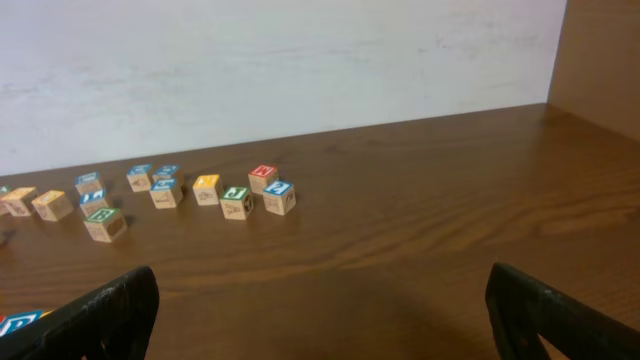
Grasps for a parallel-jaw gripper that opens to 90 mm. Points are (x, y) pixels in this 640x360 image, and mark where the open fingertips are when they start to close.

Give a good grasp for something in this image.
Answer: [[145, 204], [191, 193]]

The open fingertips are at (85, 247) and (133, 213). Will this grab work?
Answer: Yes

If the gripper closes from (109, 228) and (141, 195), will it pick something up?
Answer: No

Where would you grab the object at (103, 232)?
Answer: [[81, 240], [133, 218]]

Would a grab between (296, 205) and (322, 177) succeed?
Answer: No

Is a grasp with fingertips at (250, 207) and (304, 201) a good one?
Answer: No

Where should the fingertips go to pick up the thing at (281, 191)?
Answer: [[269, 221], [299, 190]]

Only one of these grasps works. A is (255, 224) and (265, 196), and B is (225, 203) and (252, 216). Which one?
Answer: B

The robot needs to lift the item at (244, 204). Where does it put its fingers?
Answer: [[215, 214], [258, 200]]

